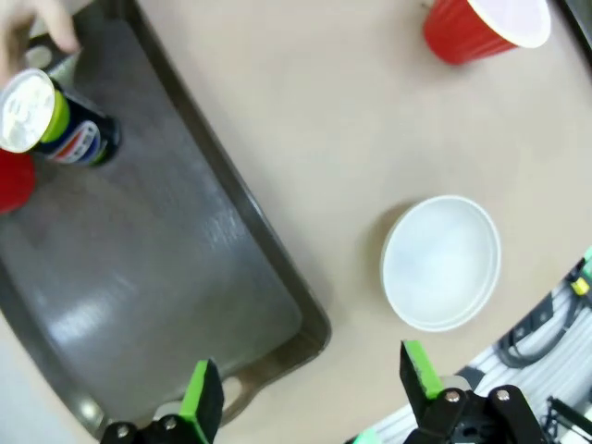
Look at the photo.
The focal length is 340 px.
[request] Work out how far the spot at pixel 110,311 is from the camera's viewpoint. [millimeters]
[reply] 280 millimeters
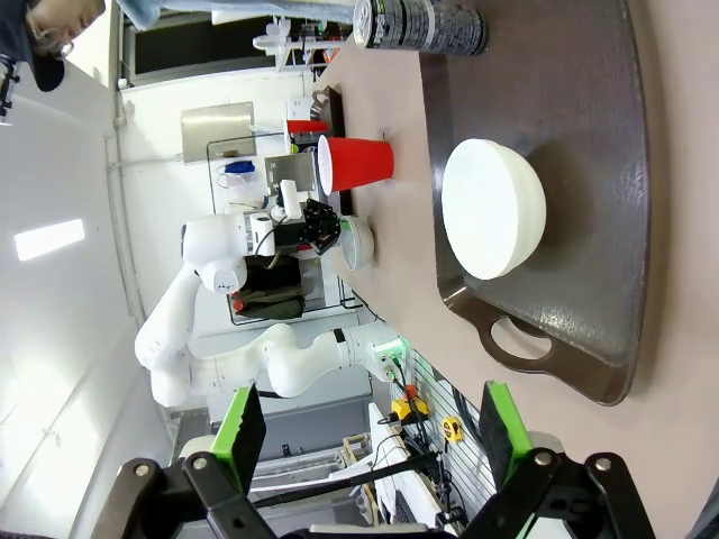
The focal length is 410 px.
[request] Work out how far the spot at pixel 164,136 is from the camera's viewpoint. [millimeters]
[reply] 3536 millimeters
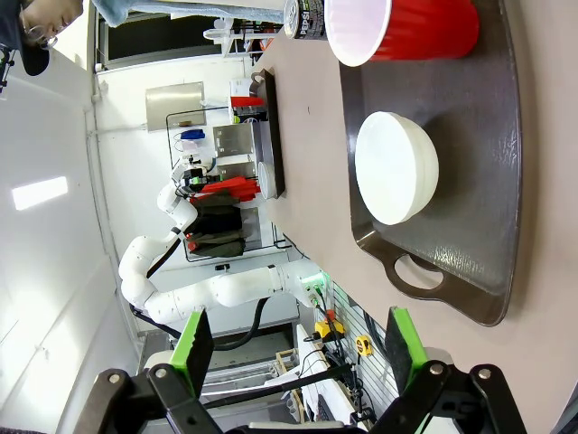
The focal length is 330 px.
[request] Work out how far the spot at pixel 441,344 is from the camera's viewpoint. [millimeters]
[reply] 344 millimeters
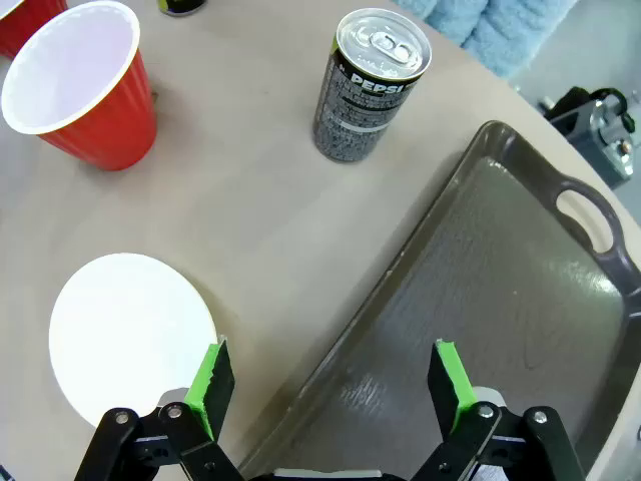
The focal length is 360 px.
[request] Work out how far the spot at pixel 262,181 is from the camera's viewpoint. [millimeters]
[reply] 262 millimeters
